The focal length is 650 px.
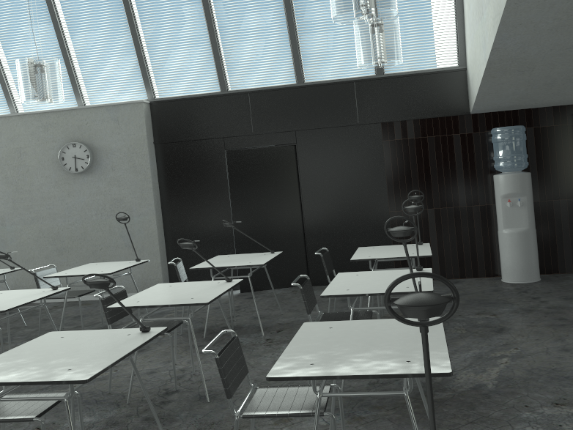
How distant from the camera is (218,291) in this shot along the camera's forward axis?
454 cm

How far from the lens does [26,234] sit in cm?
873

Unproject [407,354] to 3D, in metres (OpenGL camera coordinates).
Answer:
(0.49, -0.57, -2.65)

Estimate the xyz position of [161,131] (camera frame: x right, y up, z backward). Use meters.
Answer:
(-1.63, 1.09, -8.47)

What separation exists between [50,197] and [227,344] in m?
6.31

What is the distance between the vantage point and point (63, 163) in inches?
334

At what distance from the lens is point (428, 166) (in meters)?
7.85

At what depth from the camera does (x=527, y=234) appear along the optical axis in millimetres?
7248

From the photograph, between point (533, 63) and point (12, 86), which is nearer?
point (533, 63)

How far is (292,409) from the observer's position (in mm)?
2846

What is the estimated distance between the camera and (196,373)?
4.93 metres

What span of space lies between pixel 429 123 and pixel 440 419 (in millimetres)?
4815

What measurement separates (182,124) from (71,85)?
5.24ft

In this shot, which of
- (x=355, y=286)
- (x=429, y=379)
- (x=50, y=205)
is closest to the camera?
(x=429, y=379)

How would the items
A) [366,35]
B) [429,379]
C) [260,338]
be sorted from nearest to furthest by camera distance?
[429,379] < [366,35] < [260,338]

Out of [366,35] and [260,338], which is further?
[260,338]

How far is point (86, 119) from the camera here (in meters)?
8.44

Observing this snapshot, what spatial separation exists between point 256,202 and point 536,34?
4077 mm

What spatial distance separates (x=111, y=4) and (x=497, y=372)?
6321 millimetres

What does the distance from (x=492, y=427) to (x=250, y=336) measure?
111 inches

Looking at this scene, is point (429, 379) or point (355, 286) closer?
point (429, 379)

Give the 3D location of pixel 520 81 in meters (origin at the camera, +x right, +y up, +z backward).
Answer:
(2.35, 1.34, -6.45)

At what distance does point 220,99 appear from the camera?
8.29 meters
